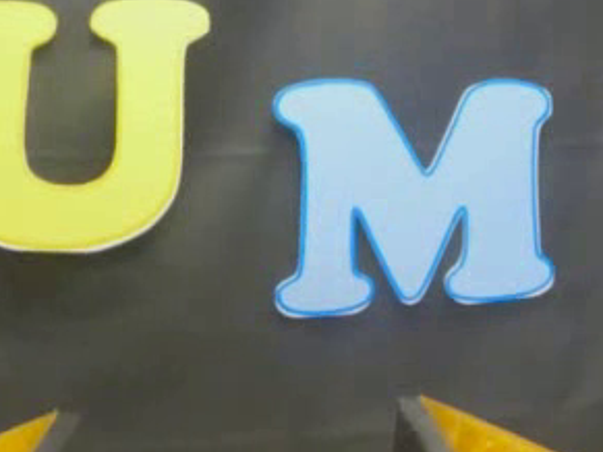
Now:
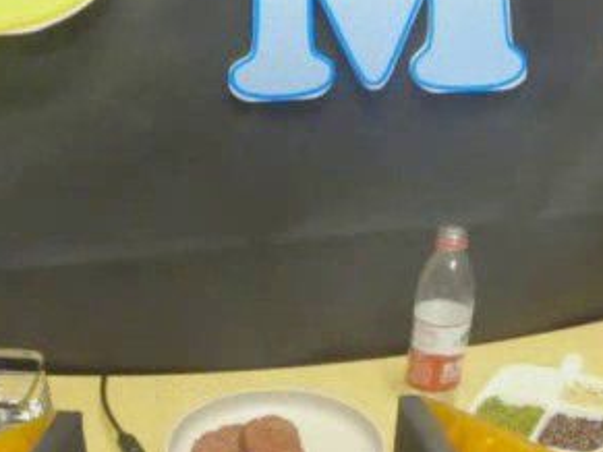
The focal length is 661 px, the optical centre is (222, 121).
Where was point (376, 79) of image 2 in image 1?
[412, 295]
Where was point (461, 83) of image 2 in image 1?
[492, 294]
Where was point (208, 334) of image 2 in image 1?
out of view
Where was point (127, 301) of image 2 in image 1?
out of view
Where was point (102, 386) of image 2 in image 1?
out of view
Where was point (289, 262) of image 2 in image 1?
out of view
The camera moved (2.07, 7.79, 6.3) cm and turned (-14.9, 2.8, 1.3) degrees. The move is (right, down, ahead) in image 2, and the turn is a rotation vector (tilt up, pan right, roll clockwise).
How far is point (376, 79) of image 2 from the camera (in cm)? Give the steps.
Match in image 1: (412, 295)
Lens distortion: too large to triangulate
Depth ≈ 72.0 cm
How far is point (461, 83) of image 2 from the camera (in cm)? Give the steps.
Match in image 1: (492, 294)
Lens distortion: too large to triangulate
Depth ≈ 72.7 cm
